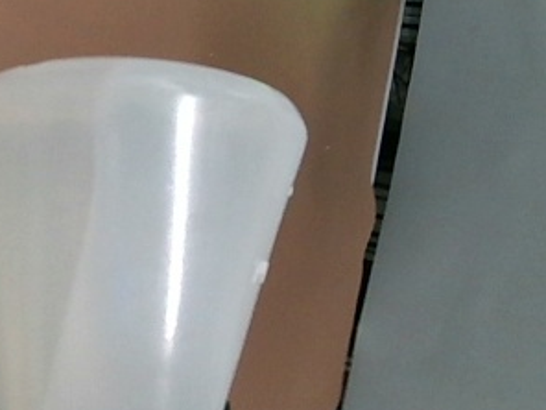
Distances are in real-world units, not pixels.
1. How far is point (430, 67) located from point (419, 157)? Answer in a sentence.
The actual distance between point (430, 67) and point (419, 157) is close to 16.7 centimeters.
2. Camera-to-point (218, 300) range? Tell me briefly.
The range from the camera to point (218, 300) is 14.1 centimeters.
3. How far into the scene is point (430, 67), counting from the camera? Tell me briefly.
The distance from the camera to point (430, 67) is 135.0 centimeters.
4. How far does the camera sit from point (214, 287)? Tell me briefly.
Along the camera's viewing axis, point (214, 287) is 14.0 centimeters out.
